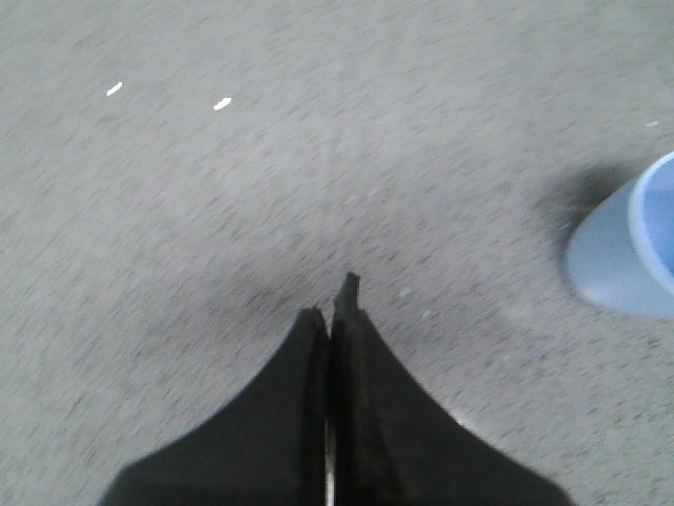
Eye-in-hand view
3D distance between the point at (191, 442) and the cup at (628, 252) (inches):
8.6
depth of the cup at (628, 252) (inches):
9.0
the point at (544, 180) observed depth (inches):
13.5
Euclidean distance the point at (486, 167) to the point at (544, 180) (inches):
1.5
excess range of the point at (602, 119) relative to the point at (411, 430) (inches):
11.1
